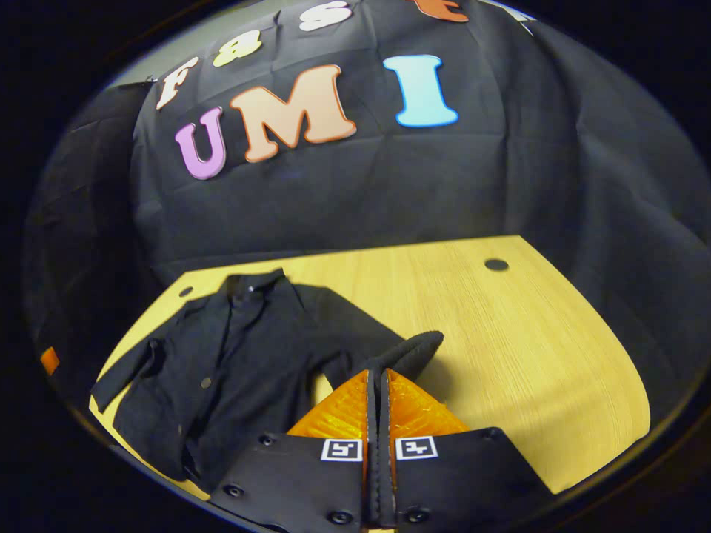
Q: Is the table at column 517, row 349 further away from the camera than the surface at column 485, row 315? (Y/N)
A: N
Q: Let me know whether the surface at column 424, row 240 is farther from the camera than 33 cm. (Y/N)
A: Y
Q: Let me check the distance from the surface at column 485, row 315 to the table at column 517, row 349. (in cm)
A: about 8.3 cm
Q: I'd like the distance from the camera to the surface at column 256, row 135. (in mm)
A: about 602 mm
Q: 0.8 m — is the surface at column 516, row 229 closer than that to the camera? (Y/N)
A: Y
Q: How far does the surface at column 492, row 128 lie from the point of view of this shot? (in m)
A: about 0.460 m
